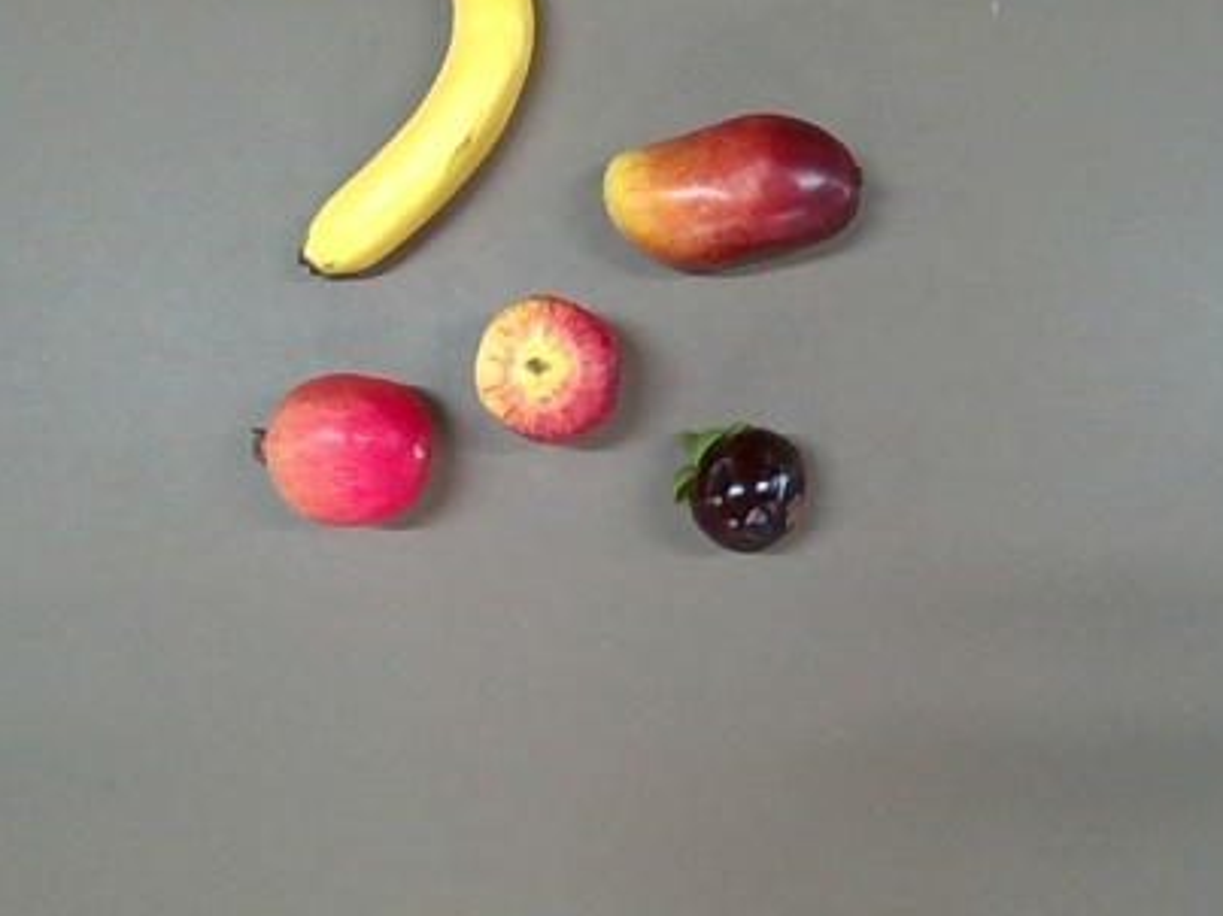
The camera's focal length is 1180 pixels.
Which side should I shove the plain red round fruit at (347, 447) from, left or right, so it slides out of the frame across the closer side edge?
Right
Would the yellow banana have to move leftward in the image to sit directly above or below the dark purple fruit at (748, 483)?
No
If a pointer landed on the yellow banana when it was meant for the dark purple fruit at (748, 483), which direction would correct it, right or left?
Right
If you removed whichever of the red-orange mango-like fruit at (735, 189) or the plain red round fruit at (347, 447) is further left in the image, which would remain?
The red-orange mango-like fruit
